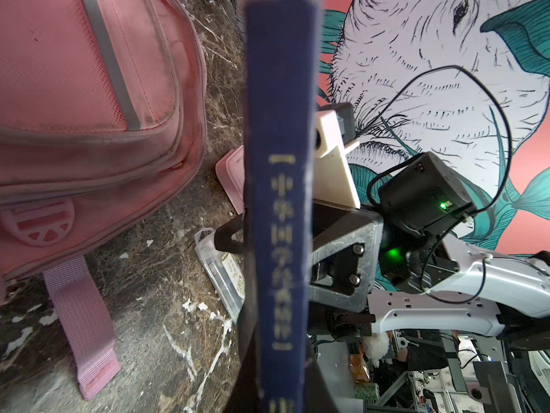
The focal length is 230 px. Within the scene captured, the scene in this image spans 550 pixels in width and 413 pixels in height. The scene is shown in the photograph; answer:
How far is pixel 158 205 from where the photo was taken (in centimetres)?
20.7

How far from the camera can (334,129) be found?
166mm

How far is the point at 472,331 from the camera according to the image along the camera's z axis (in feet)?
1.226

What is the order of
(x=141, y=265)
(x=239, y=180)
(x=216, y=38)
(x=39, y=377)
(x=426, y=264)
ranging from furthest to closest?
(x=216, y=38) → (x=239, y=180) → (x=426, y=264) → (x=141, y=265) → (x=39, y=377)

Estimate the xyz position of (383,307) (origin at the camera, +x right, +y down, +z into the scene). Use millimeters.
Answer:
(197, 171, 424)

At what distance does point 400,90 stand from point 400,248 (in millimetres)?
484

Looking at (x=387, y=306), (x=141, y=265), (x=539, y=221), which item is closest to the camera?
(x=141, y=265)

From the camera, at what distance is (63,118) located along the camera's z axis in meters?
0.138

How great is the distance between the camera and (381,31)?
0.555 metres

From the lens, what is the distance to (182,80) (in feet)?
0.779

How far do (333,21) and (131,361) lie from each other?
74.0 centimetres

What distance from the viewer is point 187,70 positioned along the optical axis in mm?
241

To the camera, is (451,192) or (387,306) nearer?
(451,192)

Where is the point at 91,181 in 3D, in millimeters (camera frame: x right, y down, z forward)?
(-122, -15, 156)

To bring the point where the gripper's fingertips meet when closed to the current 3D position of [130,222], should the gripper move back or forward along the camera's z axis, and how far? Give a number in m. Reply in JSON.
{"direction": "forward", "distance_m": 0.094}

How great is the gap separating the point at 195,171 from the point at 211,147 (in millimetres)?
154

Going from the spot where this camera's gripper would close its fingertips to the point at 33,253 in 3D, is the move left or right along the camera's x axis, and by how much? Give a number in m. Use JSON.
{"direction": "left", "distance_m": 0.144}

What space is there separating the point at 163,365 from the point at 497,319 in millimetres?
472

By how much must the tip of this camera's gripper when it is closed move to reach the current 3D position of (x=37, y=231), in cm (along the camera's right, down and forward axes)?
(-14.5, -3.4, 4.8)

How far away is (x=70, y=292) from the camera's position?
6.83 inches

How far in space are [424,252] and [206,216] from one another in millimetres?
274

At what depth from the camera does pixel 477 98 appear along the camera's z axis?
53.2cm

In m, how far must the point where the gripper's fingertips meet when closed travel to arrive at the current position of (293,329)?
0.050

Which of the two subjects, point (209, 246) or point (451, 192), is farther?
point (209, 246)

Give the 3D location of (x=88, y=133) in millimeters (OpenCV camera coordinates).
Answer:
(-118, -44, 148)

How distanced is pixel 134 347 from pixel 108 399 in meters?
0.034

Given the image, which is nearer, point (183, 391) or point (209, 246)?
point (183, 391)
